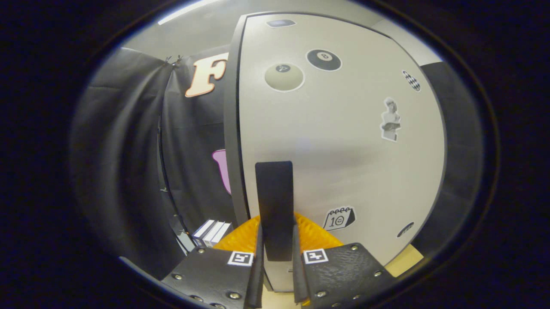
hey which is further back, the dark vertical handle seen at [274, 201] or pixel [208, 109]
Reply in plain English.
Probably pixel [208, 109].
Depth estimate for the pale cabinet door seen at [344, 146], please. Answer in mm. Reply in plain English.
It's 140mm away.
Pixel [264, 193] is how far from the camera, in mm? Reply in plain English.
It's about 111mm away.
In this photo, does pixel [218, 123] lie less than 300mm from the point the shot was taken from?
No
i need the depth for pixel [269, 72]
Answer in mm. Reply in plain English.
128mm from the camera.
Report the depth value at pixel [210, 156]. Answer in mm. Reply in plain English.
Depth: 643mm.
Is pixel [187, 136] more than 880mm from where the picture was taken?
No
